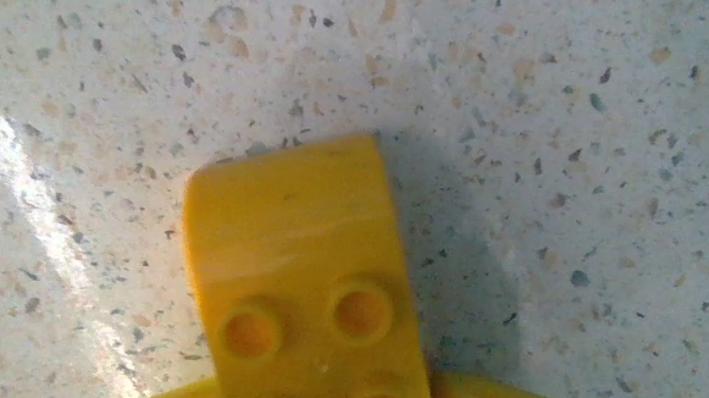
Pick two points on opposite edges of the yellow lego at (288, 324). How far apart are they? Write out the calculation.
True size ≈ 3.1 cm
Edge pixels: (209, 341), (410, 299)
Size in pixels = √((410 - 209)² + (341 - 299)²) = 205 px
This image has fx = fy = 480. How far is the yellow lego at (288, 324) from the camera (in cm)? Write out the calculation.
Distance from the camera = focal length × true size / size in pixels = 480 × 3.1 / 205 = 7.3 cm
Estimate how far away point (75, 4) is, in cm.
8.1
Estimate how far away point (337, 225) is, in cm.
7.1
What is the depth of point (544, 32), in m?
0.080
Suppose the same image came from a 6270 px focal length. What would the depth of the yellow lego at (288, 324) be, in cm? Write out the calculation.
Distance from the camera = focal length × true size / size in pixels = 6270 × 3.1 / 205 = 94.8 cm
